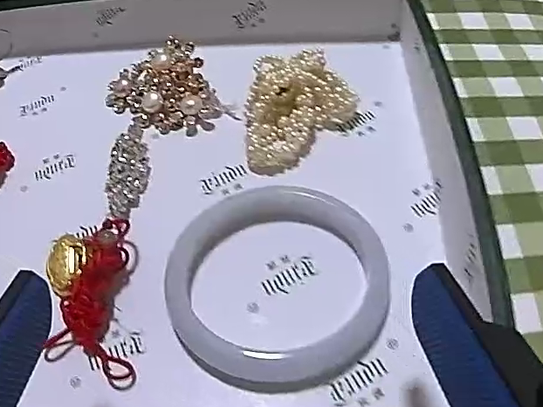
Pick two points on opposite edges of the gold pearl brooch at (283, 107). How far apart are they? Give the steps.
Real size ~ 3.6 cm
Opposite edges: (255, 74), (313, 143)
Size in the image = sqrt((313 - 255)**2 + (143 - 74)**2) = 90 px
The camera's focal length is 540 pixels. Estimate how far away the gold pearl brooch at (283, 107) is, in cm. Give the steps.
Distance from the camera = focal length * real size / size in the image = 540 * 3.6 / 90 = 21.6 cm
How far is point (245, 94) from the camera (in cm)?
23.3
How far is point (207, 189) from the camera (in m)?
0.196
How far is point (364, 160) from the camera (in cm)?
19.6
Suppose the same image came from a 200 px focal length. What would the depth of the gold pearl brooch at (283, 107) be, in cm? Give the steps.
Distance from the camera = focal length * real size / size in the image = 200 * 3.6 / 90 = 8.0 cm
